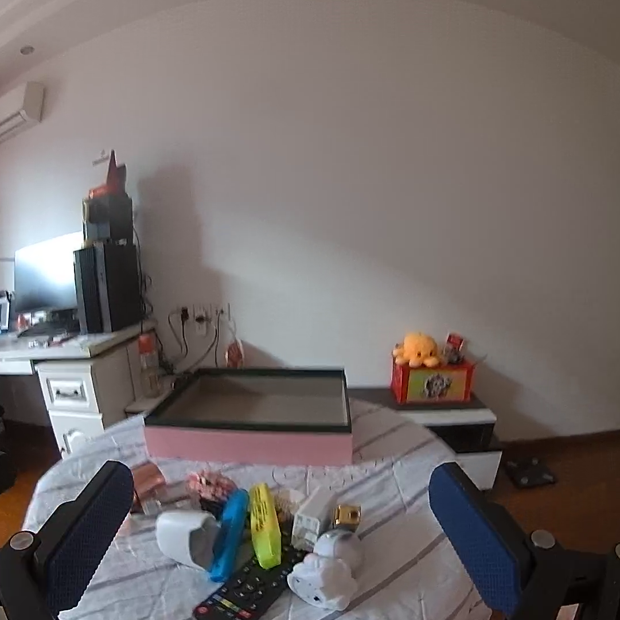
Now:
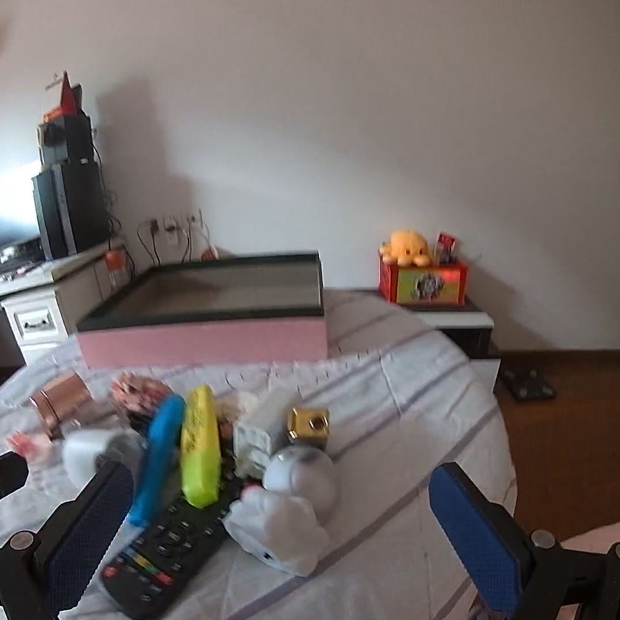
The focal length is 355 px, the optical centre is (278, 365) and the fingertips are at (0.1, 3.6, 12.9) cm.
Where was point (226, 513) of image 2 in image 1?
[288, 572]
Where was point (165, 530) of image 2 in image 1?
[243, 583]
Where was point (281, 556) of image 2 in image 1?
[328, 596]
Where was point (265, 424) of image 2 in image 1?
[315, 514]
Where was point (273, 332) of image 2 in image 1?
[309, 443]
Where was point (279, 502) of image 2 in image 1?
[329, 562]
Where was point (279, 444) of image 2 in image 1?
[324, 528]
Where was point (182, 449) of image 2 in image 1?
[252, 529]
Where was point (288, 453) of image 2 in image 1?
[333, 534]
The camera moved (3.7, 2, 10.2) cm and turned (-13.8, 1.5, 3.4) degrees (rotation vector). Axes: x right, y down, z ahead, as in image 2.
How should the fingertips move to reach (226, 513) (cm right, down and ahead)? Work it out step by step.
In image 1: (288, 572)
Lens distortion: too large to triangulate
Depth by eye ≈ 18.8 cm
Right of the camera ≈ -3.0 cm
Down from the camera ≈ 8.4 cm
From the fingertips = (right, down, depth) − fingertips = (-3.0, 8.4, 18.8) − (0.1, 3.6, 12.9) = (-3.1, 4.8, 5.9) cm
If I closed now, would that point be between the fingertips? no
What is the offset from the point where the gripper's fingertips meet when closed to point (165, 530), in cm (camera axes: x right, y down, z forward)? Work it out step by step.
In image 1: (243, 583)
Lens distortion: too large to triangulate
Depth by eye ≈ 17.8 cm
Right of the camera ≈ -6.4 cm
Down from the camera ≈ 9.4 cm
From the fingertips = (right, down, depth) − fingertips = (-6.4, 9.4, 17.8) − (0.1, 3.6, 12.9) = (-6.5, 5.8, 4.9) cm
If I closed now, would that point be between the fingertips? no
